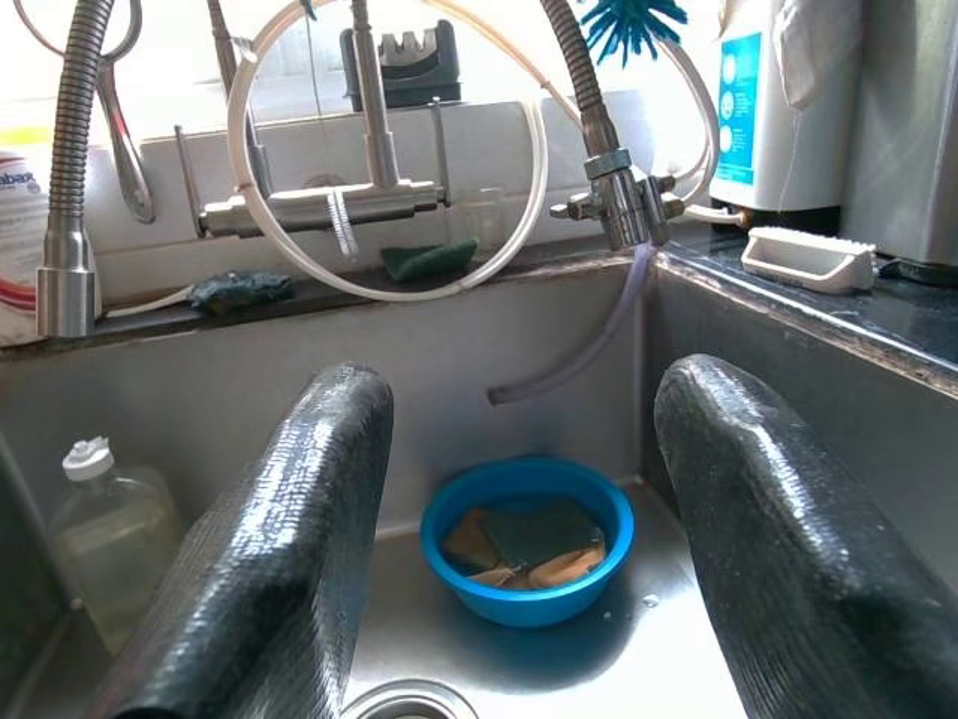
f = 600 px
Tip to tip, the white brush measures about 7.9 cm.
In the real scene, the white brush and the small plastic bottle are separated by 48.9 cm, point to point.
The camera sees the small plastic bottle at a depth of 40.7 cm.
